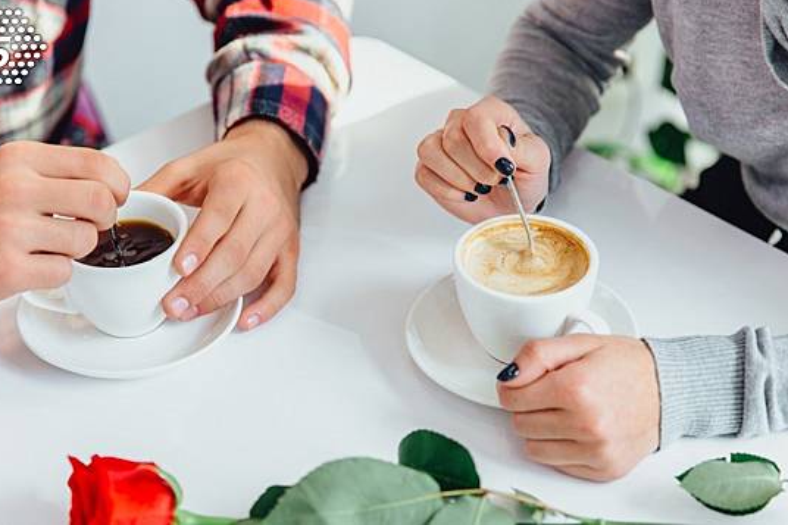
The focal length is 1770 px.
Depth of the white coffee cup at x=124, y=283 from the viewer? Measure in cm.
Close to 115.9 centimetres.
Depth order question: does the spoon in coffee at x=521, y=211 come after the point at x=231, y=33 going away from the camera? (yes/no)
No.
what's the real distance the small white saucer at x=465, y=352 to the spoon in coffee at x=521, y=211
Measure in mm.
Around 101 millimetres, point to point.
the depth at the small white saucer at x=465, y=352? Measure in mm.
Estimated at 1180 millimetres.
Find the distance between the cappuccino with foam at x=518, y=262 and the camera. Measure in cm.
I'd estimate 115.6 centimetres.
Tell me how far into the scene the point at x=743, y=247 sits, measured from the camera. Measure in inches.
Looks like 50.2 inches.
